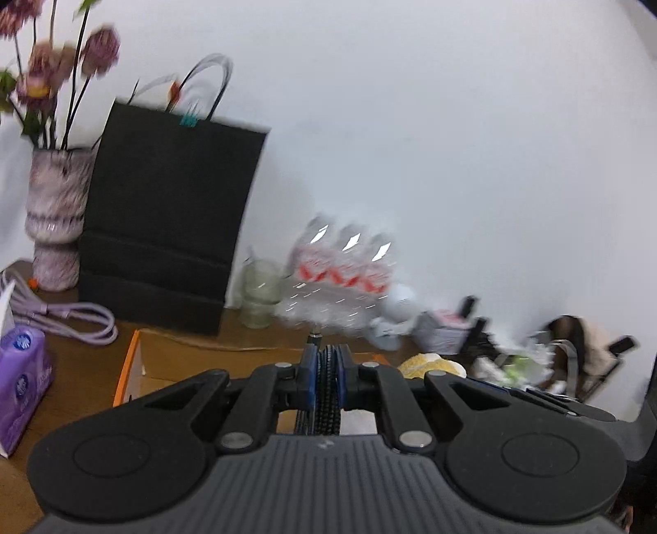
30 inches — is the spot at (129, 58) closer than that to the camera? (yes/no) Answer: Yes.
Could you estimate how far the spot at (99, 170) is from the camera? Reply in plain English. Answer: Judging by eye, the spot at (99, 170) is 13.2 inches from the camera.
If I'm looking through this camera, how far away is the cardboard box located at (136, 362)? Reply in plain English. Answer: The camera depth at the cardboard box located at (136, 362) is 11.2 inches.
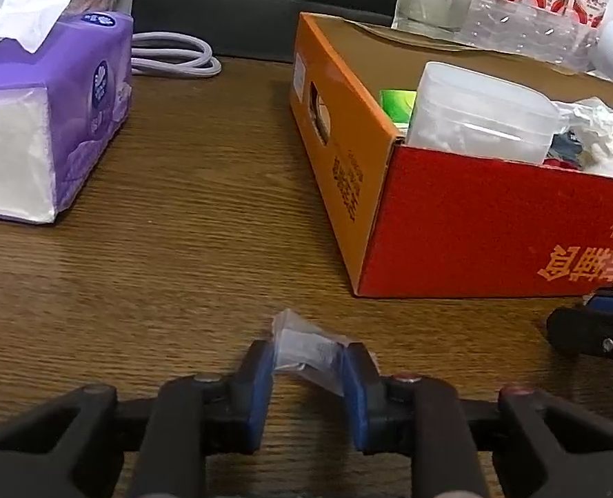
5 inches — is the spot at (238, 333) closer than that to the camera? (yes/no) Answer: No.
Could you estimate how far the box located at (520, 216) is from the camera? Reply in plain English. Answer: Judging by eye, the box located at (520, 216) is 7.7 inches from the camera.
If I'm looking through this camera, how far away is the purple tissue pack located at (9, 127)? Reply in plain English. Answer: The camera depth at the purple tissue pack located at (9, 127) is 7.3 inches.
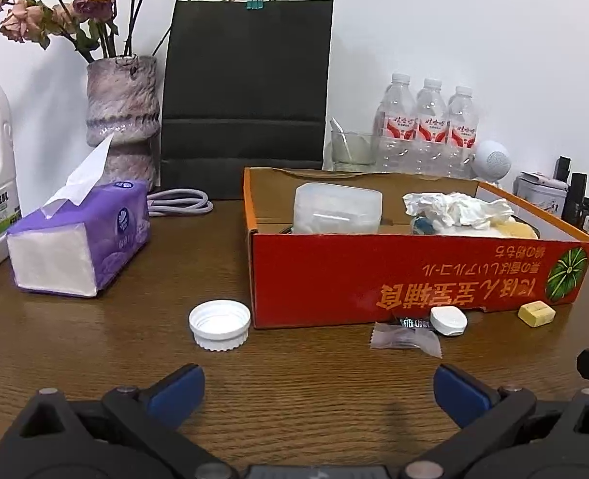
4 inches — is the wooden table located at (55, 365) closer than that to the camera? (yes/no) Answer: No.
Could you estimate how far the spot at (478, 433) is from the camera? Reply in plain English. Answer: Judging by eye, the spot at (478, 433) is 2.6 inches from the camera.
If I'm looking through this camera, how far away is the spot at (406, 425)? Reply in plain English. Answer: The camera depth at the spot at (406, 425) is 6.7 inches.
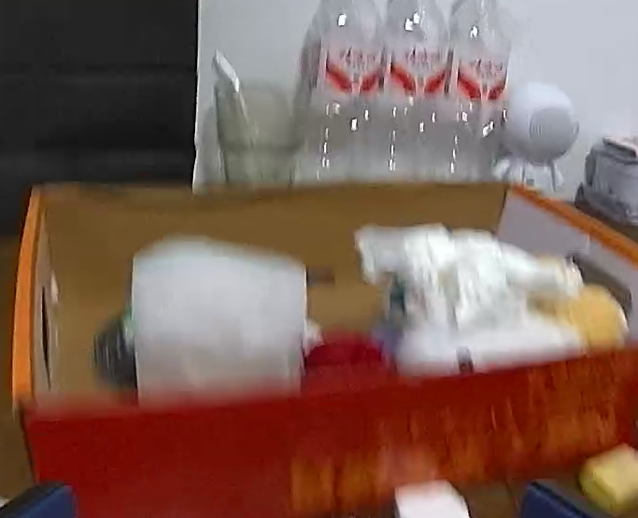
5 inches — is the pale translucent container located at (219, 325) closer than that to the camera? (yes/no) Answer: No.
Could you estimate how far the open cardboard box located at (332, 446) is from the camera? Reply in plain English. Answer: Judging by eye, the open cardboard box located at (332, 446) is 9.4 inches from the camera.
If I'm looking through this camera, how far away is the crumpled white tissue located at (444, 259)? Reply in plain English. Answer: The camera depth at the crumpled white tissue located at (444, 259) is 13.1 inches.
